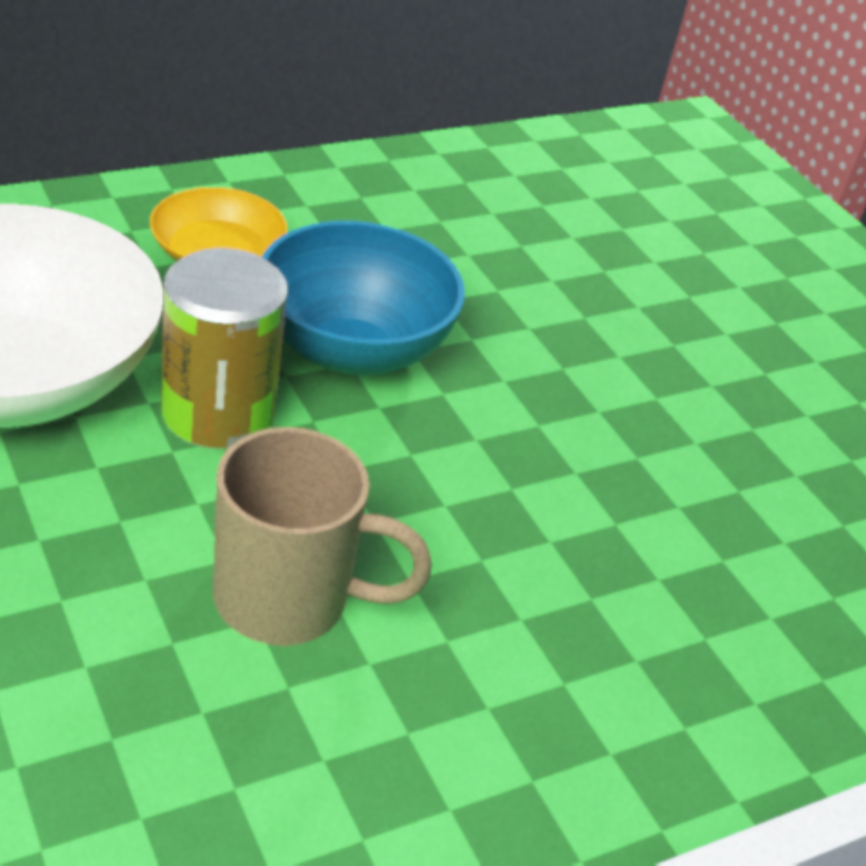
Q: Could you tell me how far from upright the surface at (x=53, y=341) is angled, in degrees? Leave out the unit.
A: 90
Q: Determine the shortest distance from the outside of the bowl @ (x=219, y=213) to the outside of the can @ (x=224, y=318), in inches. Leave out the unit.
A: 3.9
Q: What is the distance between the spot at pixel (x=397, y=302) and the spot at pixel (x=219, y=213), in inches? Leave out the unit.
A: 6.8
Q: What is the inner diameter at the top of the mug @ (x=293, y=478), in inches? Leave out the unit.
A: 2.9
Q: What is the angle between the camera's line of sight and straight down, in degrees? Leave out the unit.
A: 49
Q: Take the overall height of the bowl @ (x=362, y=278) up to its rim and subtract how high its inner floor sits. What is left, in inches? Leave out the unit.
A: 2.2
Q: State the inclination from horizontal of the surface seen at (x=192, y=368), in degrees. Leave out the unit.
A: 90
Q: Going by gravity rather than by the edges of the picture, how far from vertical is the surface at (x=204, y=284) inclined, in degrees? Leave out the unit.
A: 90
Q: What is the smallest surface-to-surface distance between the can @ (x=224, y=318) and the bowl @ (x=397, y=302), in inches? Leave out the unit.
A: 0.6
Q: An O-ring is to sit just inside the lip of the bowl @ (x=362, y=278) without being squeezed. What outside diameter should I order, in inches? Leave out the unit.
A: 5.3
